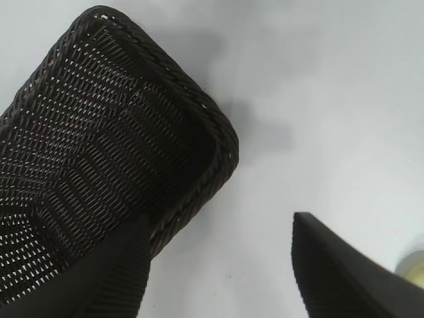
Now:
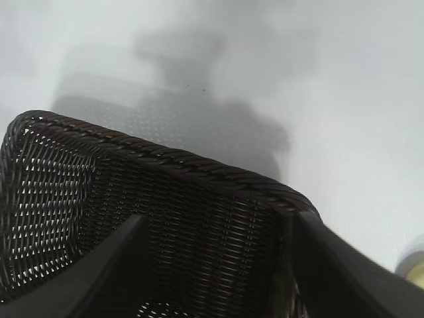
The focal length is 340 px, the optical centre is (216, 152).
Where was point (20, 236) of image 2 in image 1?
out of view
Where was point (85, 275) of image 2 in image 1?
on the gripper
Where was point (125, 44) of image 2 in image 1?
hidden
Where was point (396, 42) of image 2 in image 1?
[385, 40]
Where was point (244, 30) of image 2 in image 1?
[233, 28]
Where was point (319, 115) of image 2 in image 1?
[308, 114]
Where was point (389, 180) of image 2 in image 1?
[378, 180]
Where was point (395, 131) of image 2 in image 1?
[384, 130]
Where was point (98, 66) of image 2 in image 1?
hidden
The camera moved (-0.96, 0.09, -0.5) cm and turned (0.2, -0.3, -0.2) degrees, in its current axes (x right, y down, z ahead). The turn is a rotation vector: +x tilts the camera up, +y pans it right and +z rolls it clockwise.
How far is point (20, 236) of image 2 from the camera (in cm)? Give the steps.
Match in image 1: out of view, so can't triangulate
Depth by eye ≈ 32.6 cm
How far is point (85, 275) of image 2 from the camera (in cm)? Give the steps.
Match in image 1: it moves with the camera, so can't triangulate
Depth by eye ≈ 8.3 cm
